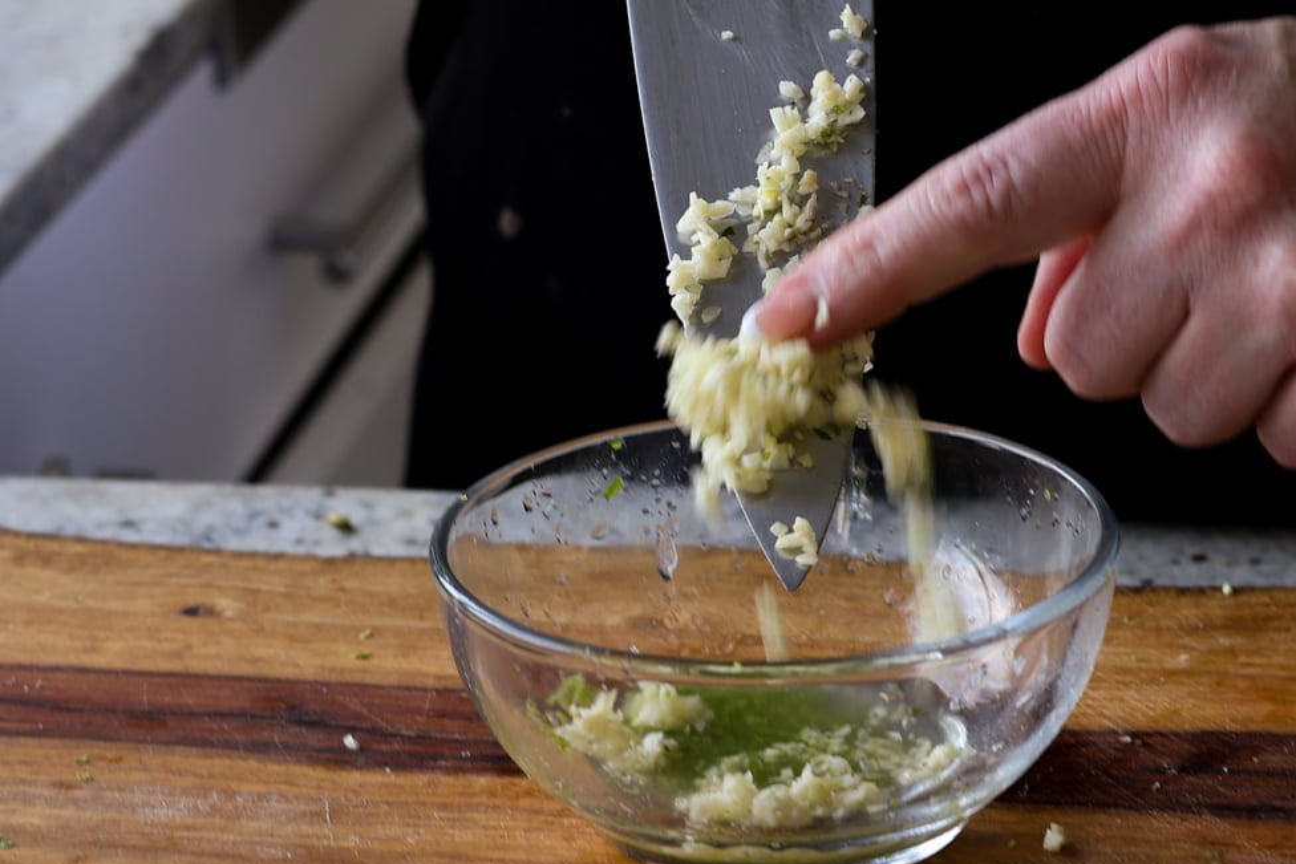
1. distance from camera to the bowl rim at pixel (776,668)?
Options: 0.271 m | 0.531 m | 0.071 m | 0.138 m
0.531 m
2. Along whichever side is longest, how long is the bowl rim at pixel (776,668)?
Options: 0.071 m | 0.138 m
0.138 m
